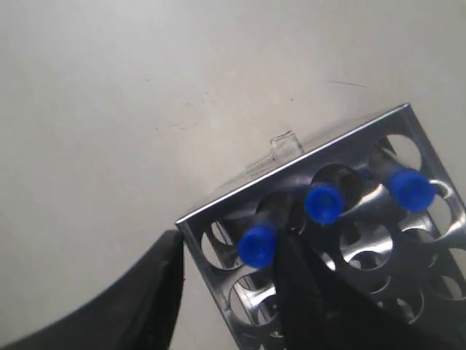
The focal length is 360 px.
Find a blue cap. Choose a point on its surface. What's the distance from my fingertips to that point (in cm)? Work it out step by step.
Where the fingertips would meet: at (230, 255), depth ≈ 12.0 cm
Blue cap: at (324, 203), depth ≈ 11.5 cm
Ahead = object depth − fingertip depth = 11.5 − 12.0 = -0.5 cm
Right of the fingertips ≈ 3.0 cm
Down from the fingertips ≈ -1.8 cm
Straight-line distance = √(ahead² + right² + down²) = √((-0.5)² + 3.0² + (-1.8)²) = 3.5 cm
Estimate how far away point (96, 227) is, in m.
0.242
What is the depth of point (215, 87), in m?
0.237
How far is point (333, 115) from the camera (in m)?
0.232
